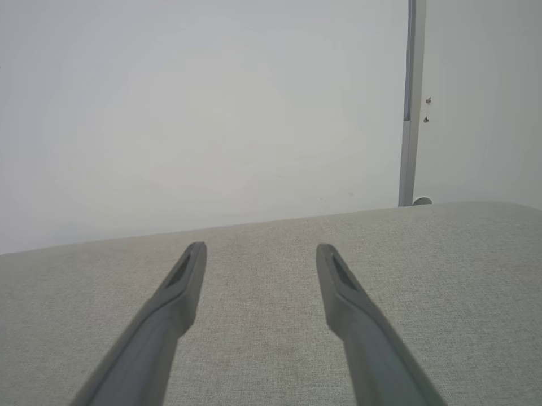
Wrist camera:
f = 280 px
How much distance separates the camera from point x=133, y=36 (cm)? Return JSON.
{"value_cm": 48}

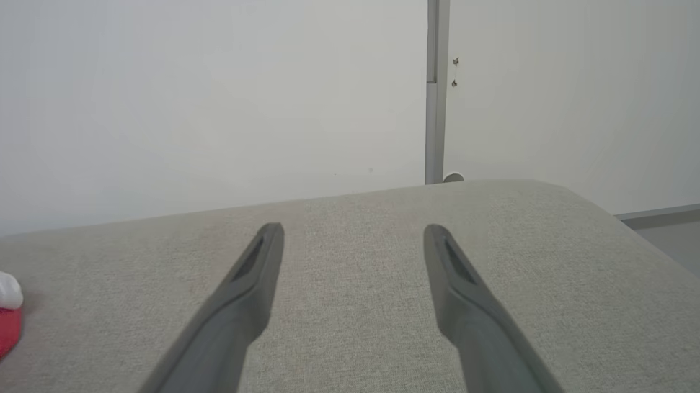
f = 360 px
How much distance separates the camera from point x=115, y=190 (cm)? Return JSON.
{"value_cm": 59}

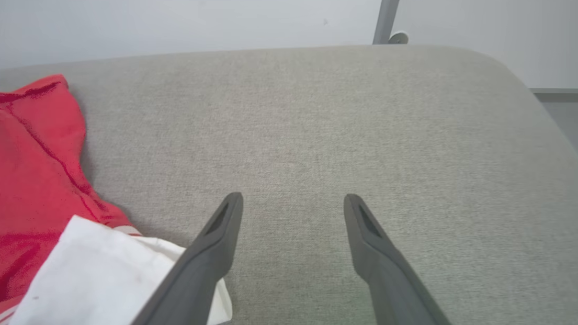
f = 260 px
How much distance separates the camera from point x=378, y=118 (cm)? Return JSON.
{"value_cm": 27}

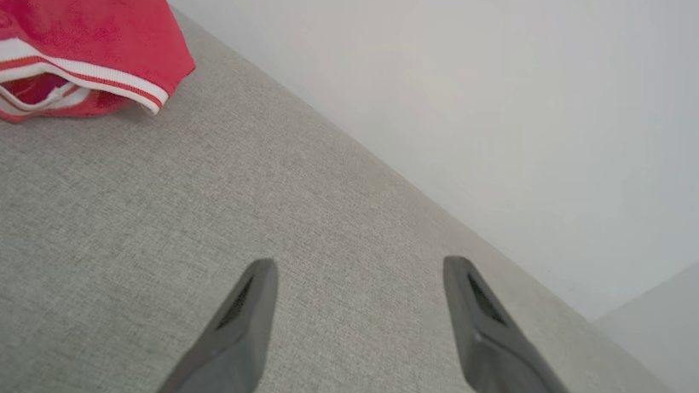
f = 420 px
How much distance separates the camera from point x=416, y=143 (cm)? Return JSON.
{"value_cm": 60}

